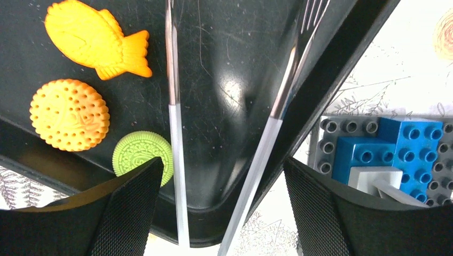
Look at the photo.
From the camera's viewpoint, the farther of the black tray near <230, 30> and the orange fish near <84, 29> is the black tray.
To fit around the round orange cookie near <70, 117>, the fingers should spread 47 mm.
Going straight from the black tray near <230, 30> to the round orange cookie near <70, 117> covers 119 mm.
